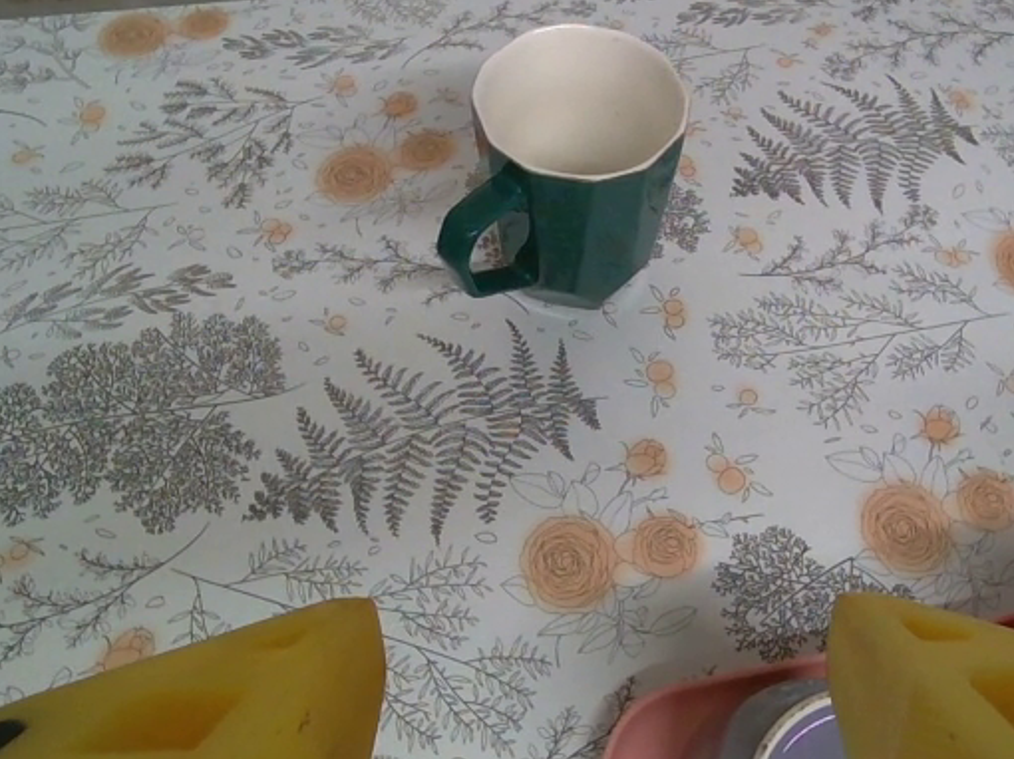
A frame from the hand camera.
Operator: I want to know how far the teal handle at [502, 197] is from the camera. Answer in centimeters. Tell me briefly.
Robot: The estimated depth of the teal handle at [502, 197] from the camera is 28.8 centimeters.
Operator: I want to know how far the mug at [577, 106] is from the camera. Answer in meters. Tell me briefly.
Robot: Measured from the camera, the mug at [577, 106] is 0.332 meters away.
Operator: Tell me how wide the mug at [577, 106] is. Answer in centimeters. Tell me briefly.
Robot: The span of the mug at [577, 106] from edge to edge is 7.6 centimeters.
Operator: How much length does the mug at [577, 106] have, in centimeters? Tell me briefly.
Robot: The real-world length of the mug at [577, 106] comes to approximately 11.6 centimeters.
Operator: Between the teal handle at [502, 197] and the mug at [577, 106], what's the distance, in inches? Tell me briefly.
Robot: The 3D distance between the teal handle at [502, 197] and the mug at [577, 106] comes to 2.8 inches.
